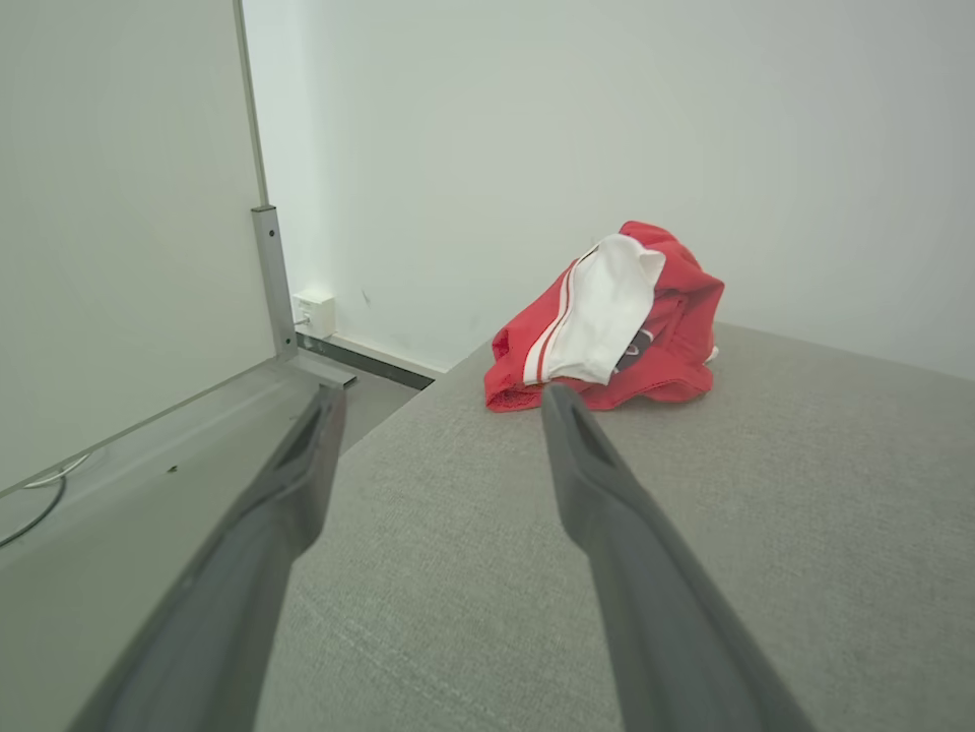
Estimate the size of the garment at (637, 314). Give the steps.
True size: about 15.4 cm
Opposite edges: (514, 317), (714, 313)
Size in pixels = sqrt((714 - 514)^2 + (317 - 313)^2) = 200 px
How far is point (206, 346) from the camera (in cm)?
85.1
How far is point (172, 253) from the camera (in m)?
0.757
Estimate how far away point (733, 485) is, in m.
0.295
